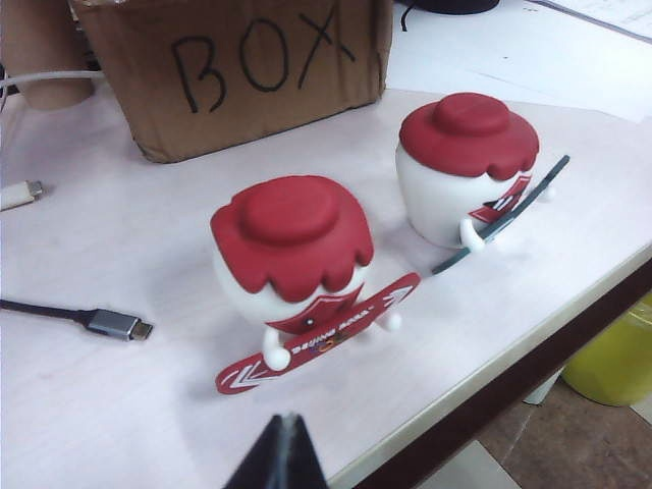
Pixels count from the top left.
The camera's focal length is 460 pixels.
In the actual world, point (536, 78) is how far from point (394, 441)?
Around 33.0 cm
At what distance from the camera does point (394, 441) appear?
Around 19.0 cm
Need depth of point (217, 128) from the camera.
Around 31.4 cm
